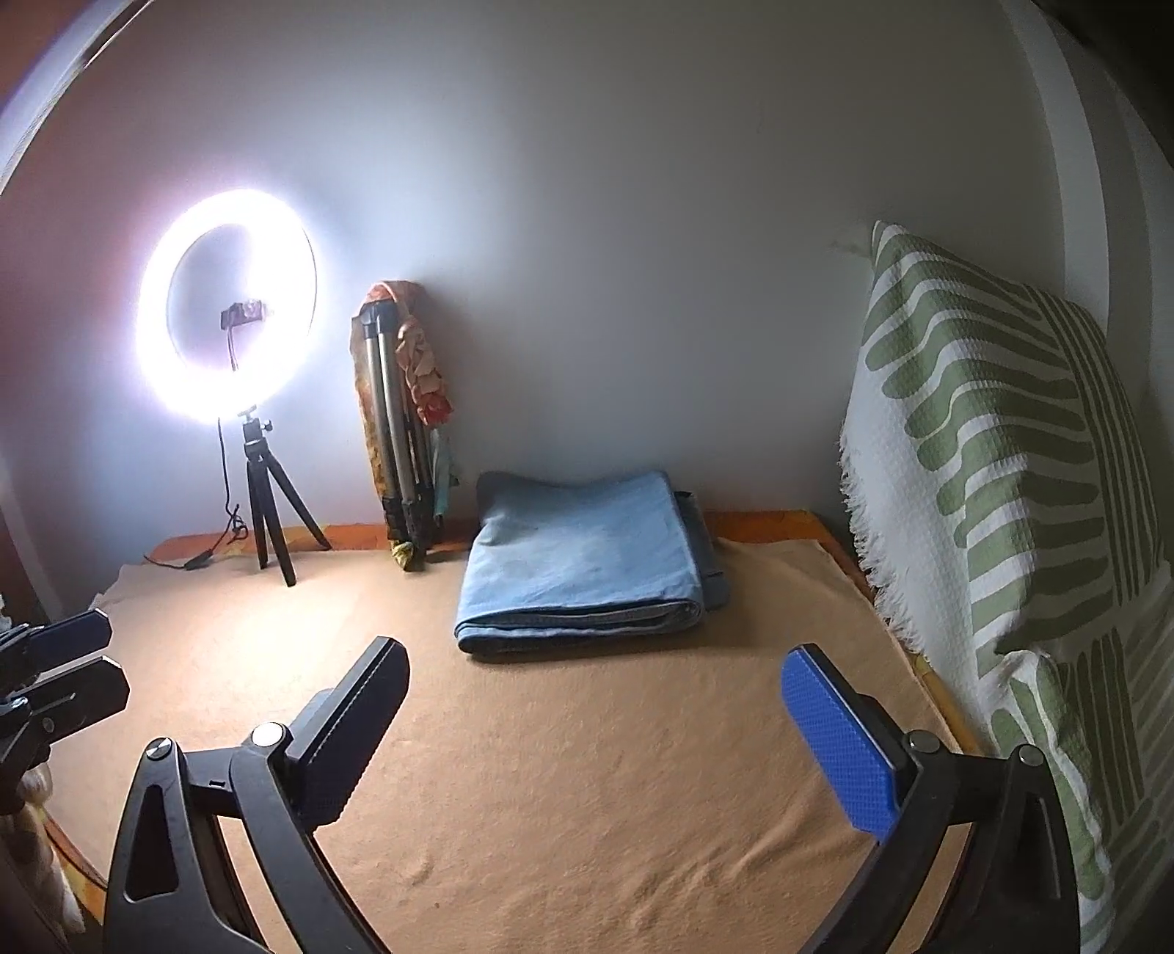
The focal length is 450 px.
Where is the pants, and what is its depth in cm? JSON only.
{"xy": [583, 561], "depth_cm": 45.1}
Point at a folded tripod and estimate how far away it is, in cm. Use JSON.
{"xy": [400, 433], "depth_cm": 46.0}
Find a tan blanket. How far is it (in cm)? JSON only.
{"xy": [587, 807], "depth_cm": 25.0}
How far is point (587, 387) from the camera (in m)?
0.522
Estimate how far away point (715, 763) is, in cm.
27.5
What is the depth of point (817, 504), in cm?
59.7
